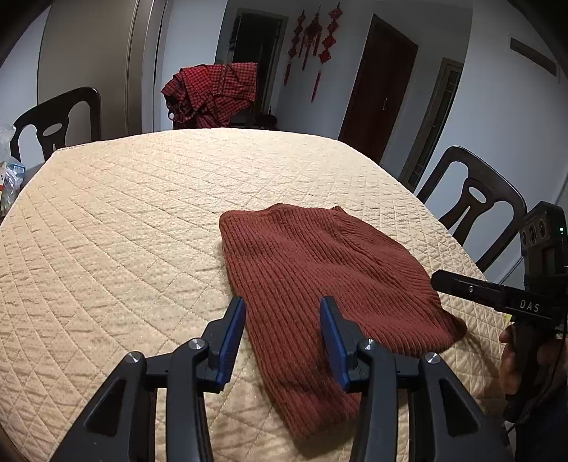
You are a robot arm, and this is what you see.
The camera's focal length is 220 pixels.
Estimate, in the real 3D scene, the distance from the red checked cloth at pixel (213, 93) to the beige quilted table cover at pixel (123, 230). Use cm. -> About 99.7 cm.
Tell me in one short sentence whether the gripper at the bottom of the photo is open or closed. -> The gripper is open, with its fingers spread apart.
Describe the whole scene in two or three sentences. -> A reddish-brown piece of fabric lies spread out on a table with a beige quilted cover, with black robot grippers reaching in from the bottom and right edges. Black chairs stand around the table, and a red and black checked cloth is draped beyond its far end. Red decorations hang on the wall in the background, near some doorways.
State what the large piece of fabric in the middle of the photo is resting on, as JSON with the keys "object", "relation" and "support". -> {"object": "reddish-brown fabric", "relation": "on", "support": "table with a beige quilted cover"}
